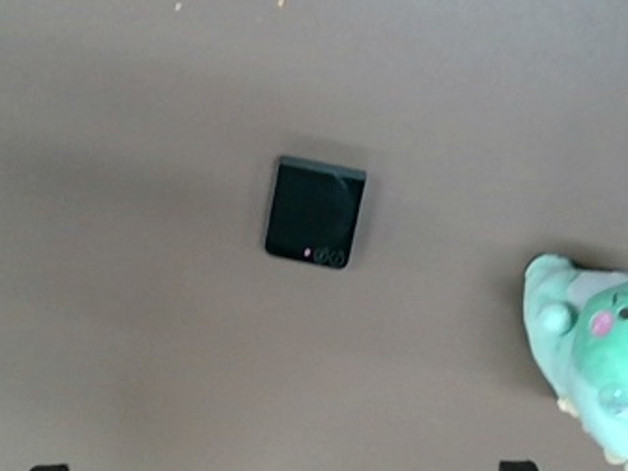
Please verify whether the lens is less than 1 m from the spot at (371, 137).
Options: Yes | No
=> Yes
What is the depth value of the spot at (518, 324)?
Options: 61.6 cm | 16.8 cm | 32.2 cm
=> 61.6 cm
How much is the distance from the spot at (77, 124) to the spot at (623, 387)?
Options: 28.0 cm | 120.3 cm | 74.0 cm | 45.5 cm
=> 45.5 cm
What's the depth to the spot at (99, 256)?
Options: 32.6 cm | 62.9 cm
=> 62.9 cm
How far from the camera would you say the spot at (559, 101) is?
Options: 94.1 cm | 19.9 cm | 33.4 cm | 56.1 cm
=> 56.1 cm
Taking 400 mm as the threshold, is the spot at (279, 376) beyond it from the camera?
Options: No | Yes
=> Yes
